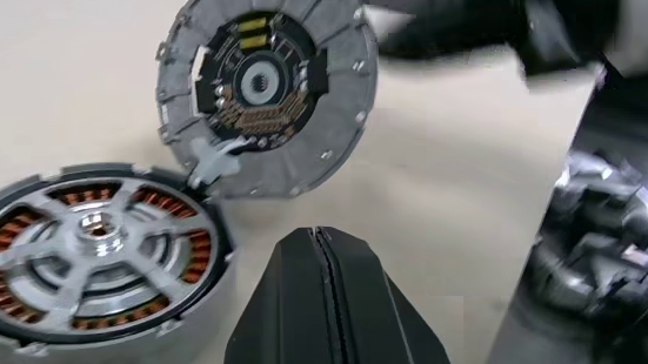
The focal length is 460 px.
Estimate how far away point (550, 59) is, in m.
0.177
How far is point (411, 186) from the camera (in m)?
0.258
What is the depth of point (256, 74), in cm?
18.6
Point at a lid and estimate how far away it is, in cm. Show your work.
Position in the image: (268, 54)
Opposite edges: (159, 73), (376, 73)
Size in the image = 376 - 159 = 217 px
True size ~ 9.0 cm
Distance from the camera = focal length * true size / size in the image = 460 * 9.0 / 217 = 19.1 cm
